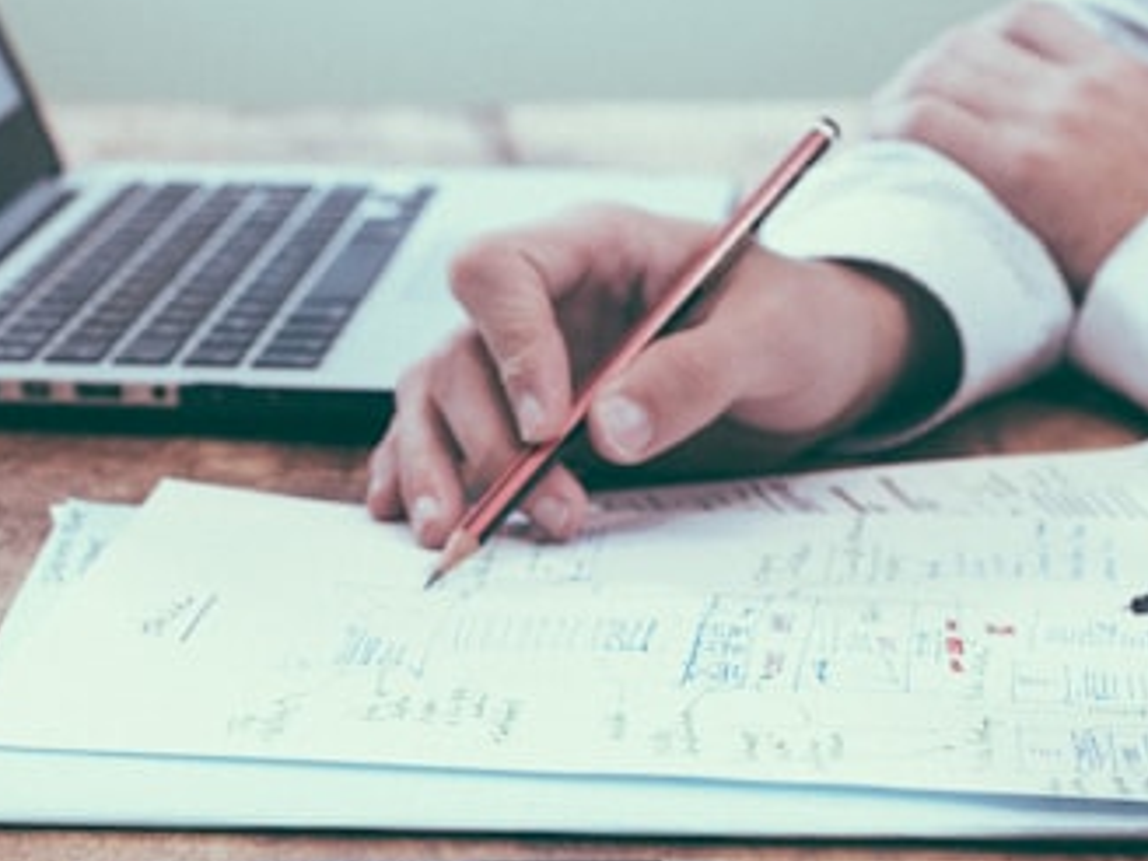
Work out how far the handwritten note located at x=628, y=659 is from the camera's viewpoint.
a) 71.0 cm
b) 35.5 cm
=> a
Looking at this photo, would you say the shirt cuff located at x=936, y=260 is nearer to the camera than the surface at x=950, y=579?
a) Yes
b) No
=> b
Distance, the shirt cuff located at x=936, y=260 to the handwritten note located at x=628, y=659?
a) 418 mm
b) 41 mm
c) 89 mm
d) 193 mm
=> d
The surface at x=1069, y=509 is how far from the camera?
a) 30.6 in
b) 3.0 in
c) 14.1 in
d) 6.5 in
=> a
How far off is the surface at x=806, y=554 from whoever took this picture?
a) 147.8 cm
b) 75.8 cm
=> b
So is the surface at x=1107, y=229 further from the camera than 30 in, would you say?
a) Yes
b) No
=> a
